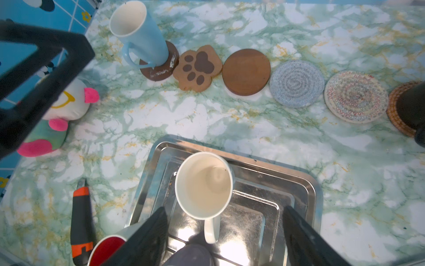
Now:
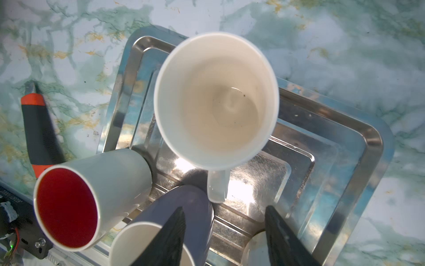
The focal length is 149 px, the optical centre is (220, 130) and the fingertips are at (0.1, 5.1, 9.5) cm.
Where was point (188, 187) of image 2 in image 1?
[192, 246]
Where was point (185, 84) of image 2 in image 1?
[188, 174]
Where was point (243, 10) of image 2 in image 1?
[219, 121]
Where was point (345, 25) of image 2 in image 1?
[275, 123]
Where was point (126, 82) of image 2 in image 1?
[150, 170]
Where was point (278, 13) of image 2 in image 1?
[238, 121]
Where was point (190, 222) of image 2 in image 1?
out of view
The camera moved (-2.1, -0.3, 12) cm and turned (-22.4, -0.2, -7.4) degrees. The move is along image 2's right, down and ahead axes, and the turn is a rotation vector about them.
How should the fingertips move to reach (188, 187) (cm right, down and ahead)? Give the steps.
In image 1: (192, 246)
Lens distortion: small, but non-square pixels can throw off triangulation
Depth by eye ≈ 20.3 cm
Right of the camera ≈ -4.4 cm
Down from the camera ≈ 7.4 cm
From the fingertips = (right, down, depth) - fingertips = (-4.4, 7.4, 20.3) - (0.1, 5.1, 9.5) = (-4.5, 2.3, 10.8) cm
Between the fingers? no
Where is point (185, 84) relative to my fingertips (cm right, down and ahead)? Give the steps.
In image 1: (188, 174)
Lens distortion: small, but non-square pixels can throw off triangulation
Depth by eye ≈ 11.8 cm
Right of the camera ≈ -2.8 cm
Down from the camera ≈ -3.4 cm
From the fingertips = (right, down, depth) - fingertips = (-2.8, -3.4, 11.8) - (0.1, 5.1, 9.5) = (-2.9, -8.5, 2.3) cm
Between the fingers? no
